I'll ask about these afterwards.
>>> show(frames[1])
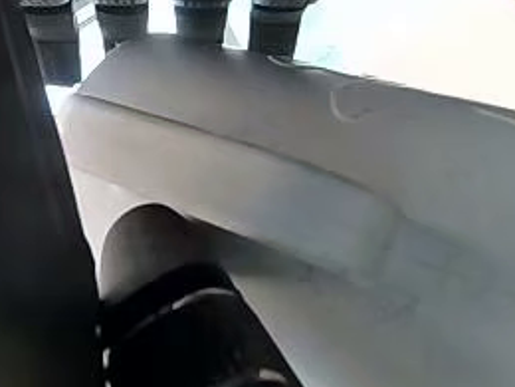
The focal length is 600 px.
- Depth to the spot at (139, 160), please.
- It's about 3.9 in away.
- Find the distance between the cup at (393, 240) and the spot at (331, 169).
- They're about 0.5 in apart.
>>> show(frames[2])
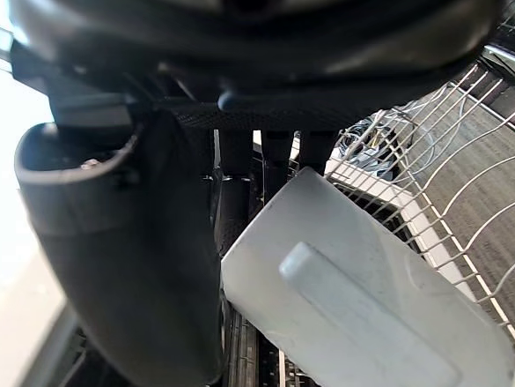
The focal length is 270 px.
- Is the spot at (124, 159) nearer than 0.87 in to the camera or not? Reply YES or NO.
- NO
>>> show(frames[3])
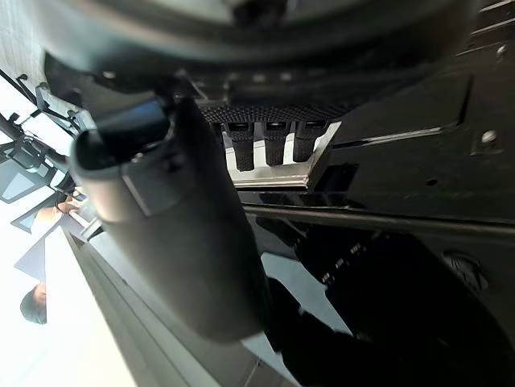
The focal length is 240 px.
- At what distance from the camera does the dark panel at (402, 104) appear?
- Around 5.6 in.
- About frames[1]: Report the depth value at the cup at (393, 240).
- Somewhere near 3.4 in.
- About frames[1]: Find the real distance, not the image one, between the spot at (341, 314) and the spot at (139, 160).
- That's roughly 1.6 in.
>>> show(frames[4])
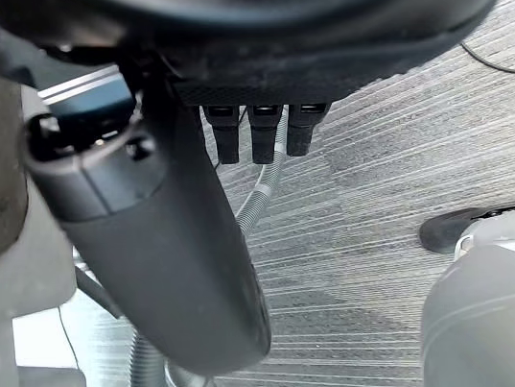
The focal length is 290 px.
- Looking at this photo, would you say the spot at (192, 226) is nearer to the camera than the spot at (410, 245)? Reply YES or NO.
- YES
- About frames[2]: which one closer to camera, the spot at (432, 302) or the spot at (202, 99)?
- The closer one is the spot at (202, 99).
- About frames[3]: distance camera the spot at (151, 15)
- The spot at (151, 15) sits about 1.6 in away.
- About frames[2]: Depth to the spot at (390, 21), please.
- The spot at (390, 21) sits about 1.8 in away.
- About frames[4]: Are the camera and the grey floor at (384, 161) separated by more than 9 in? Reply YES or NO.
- YES
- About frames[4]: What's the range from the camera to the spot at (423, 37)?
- It's 2.0 in away.
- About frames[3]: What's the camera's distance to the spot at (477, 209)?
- Somewhere near 3.5 in.
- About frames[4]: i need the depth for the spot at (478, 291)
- 7.3 in or so.
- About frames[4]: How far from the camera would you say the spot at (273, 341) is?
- 28.2 in or so.
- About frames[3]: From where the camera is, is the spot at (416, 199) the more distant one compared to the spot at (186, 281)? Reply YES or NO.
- YES
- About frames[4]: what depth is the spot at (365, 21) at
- The depth is 1.8 in.
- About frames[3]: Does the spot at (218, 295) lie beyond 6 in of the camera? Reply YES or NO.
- NO
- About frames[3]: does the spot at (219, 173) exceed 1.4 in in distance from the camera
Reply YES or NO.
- YES
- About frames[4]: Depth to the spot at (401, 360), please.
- The depth is 23.0 in.
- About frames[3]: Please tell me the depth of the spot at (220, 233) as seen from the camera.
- 2.3 in, roughly.
